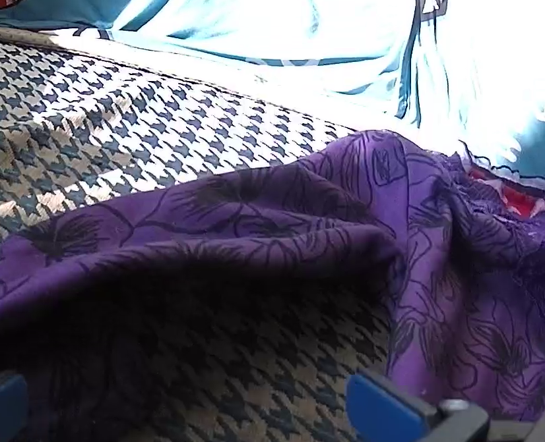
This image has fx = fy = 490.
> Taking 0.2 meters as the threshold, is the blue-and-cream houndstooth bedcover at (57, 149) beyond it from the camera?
yes
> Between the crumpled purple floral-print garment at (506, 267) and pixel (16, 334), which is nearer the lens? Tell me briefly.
Pixel (16, 334) is nearer the lens.
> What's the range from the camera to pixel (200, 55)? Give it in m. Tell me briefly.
Close to 0.484 meters.
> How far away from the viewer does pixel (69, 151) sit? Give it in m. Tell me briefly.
Roughly 0.326 meters from the viewpoint.
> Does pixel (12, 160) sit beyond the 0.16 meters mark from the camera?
yes
